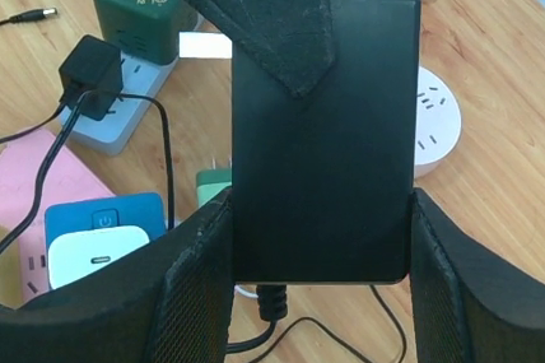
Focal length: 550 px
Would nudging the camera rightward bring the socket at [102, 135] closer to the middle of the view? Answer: no
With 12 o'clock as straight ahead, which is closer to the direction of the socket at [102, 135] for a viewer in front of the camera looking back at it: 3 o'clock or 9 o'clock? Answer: 3 o'clock
